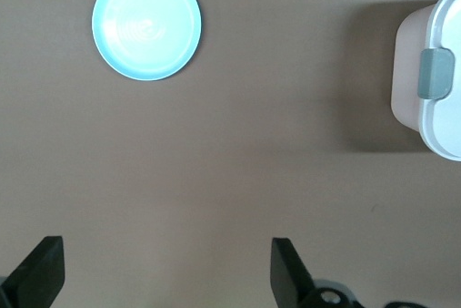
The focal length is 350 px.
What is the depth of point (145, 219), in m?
0.676
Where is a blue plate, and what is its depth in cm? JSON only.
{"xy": [146, 13], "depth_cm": 59.6}
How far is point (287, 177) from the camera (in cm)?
64.5
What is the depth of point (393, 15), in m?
0.582
